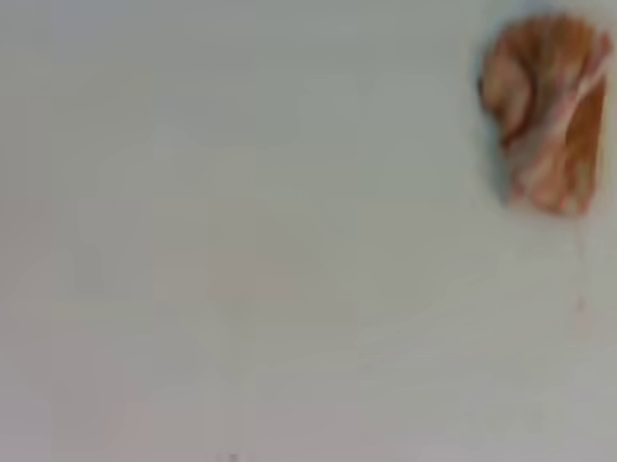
<question>Tell me if the rag would slide into a 10 centimeters opening without touching the sides. Answer in JSON.</question>
<answer>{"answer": true}</answer>
<question>Whats the length of the rag
Use centimetres. A rough figure will do. Answer in JSON.</question>
<answer>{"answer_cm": 10}</answer>
